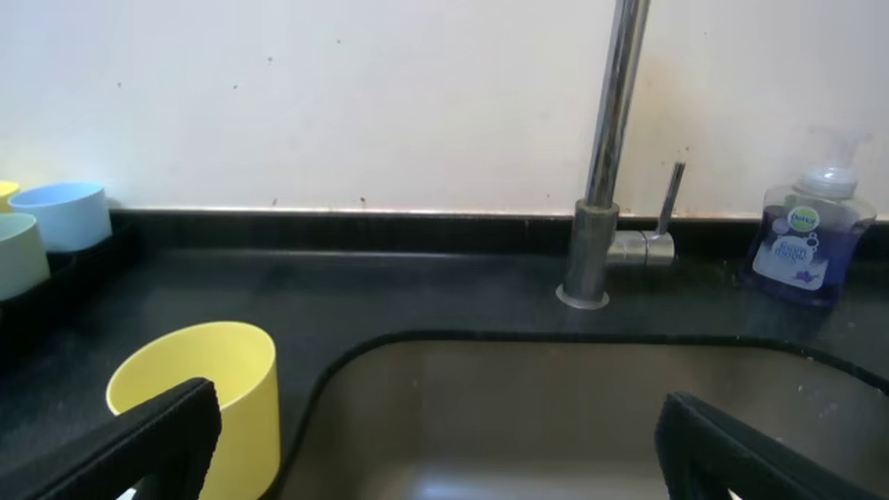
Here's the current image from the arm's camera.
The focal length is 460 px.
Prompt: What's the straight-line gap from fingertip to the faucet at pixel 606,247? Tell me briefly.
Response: The faucet at pixel 606,247 sits 34.5 cm from the gripper's fingertips.

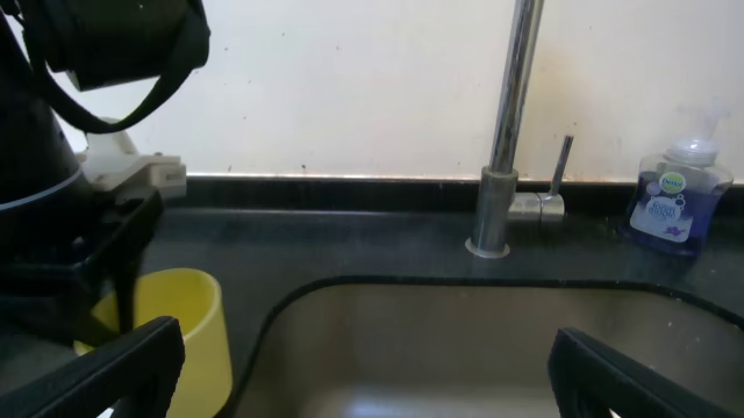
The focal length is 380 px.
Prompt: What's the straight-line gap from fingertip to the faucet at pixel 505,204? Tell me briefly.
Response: The faucet at pixel 505,204 sits 34.2 cm from the gripper's fingertips.

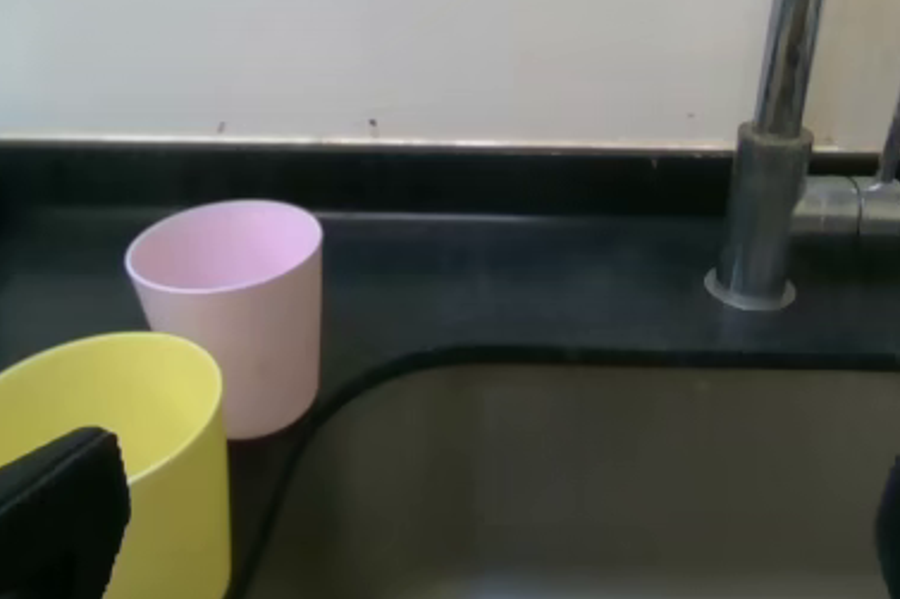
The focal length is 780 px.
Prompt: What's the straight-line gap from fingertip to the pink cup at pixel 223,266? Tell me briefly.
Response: The pink cup at pixel 223,266 sits 28.5 cm from the gripper's fingertips.

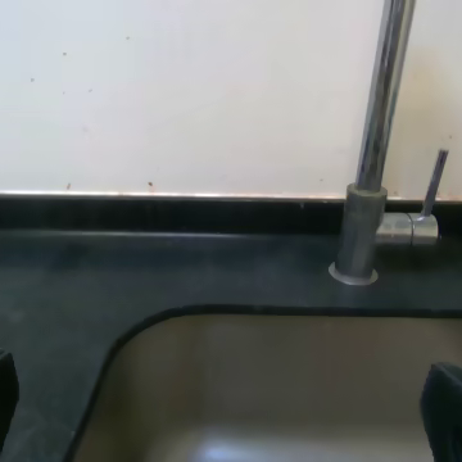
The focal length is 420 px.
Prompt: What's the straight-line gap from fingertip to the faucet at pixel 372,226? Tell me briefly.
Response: The faucet at pixel 372,226 sits 34.2 cm from the gripper's fingertips.

